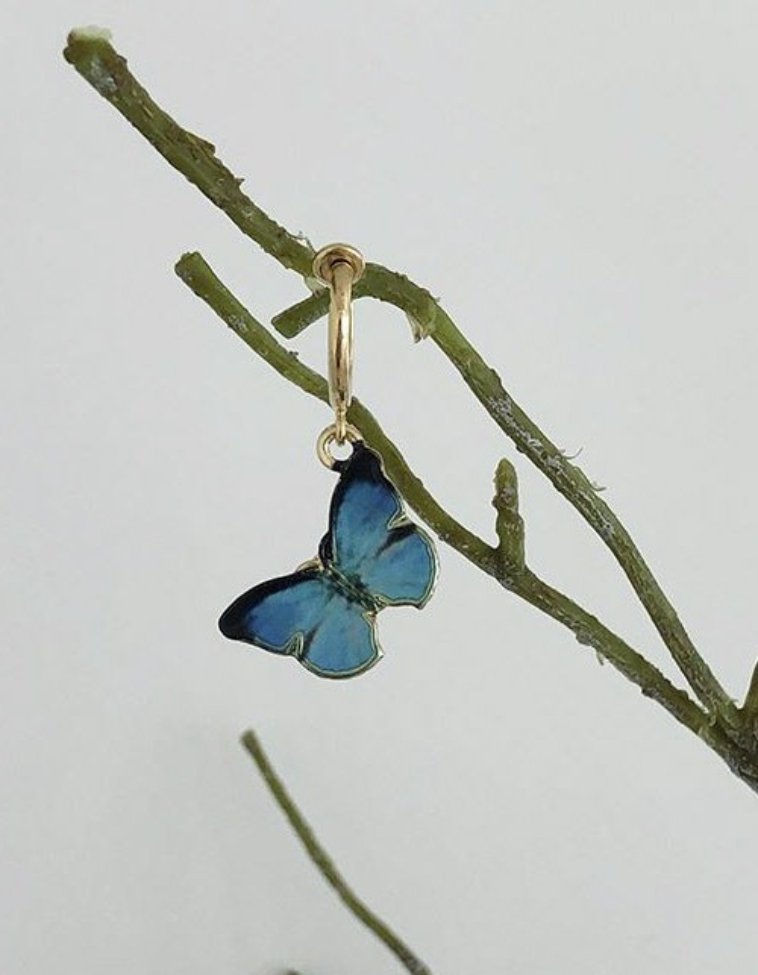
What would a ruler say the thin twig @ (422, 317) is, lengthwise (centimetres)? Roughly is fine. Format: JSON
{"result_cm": 7}

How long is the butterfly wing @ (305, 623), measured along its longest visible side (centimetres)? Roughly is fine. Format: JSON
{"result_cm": 1}

